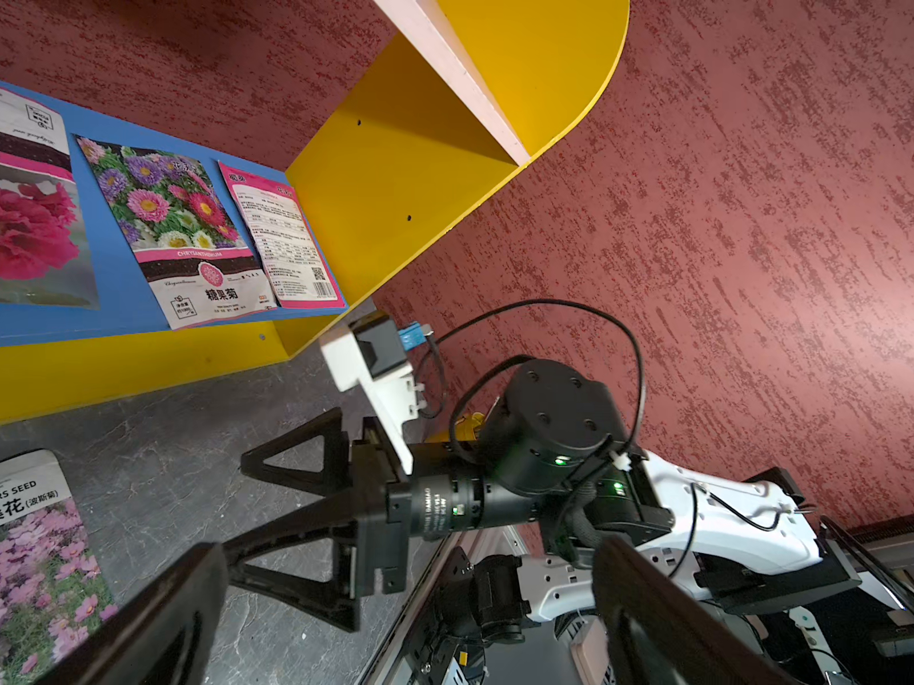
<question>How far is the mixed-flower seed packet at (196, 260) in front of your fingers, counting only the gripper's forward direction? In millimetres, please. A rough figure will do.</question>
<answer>274</answer>
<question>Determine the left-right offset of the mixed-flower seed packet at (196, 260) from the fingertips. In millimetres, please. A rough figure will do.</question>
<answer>left 188</answer>
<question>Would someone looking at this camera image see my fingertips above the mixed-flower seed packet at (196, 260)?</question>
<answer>no</answer>
